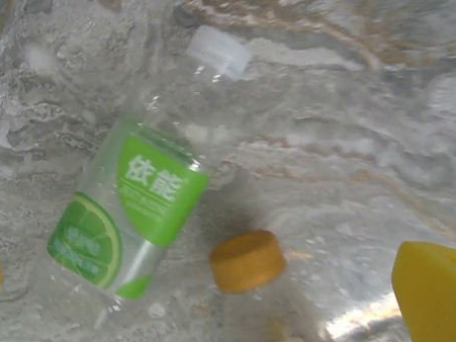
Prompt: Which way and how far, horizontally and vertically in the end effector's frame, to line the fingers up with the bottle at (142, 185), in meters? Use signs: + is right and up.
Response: (-0.024, -0.038)

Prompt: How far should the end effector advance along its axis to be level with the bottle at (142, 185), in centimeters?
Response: 8.4

